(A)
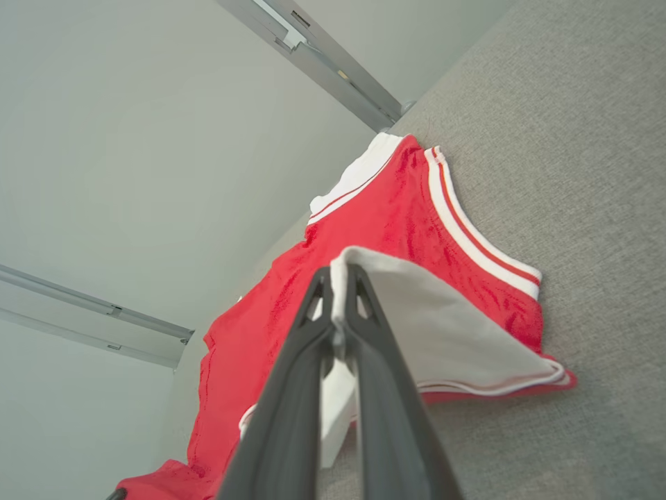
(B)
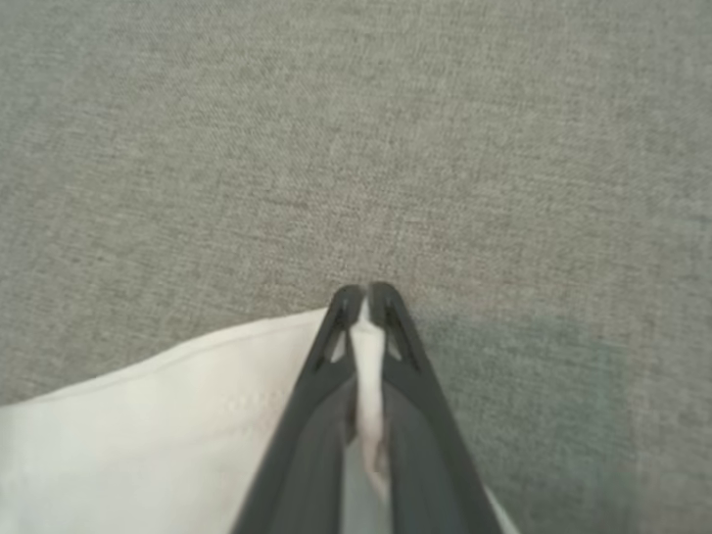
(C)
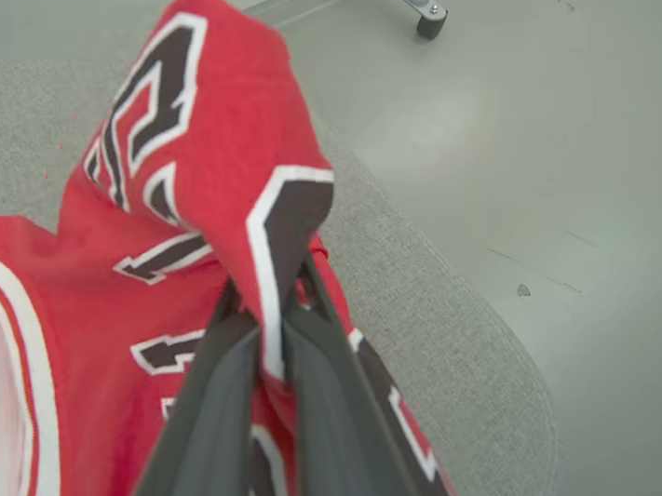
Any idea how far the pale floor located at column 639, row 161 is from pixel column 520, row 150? 18.8 centimeters
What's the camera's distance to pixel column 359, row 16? 95.7 centimeters
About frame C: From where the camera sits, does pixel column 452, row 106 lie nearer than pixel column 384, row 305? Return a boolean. false
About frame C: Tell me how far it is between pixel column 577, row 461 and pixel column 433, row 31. 75.6 centimeters
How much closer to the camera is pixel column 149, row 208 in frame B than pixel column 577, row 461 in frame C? 45.4 centimeters
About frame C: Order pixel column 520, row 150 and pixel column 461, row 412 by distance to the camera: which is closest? pixel column 461, row 412
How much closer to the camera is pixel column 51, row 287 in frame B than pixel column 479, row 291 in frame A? 7.4 centimeters
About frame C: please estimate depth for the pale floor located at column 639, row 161 81.8 centimeters
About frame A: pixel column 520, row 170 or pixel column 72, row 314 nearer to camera pixel column 520, row 170
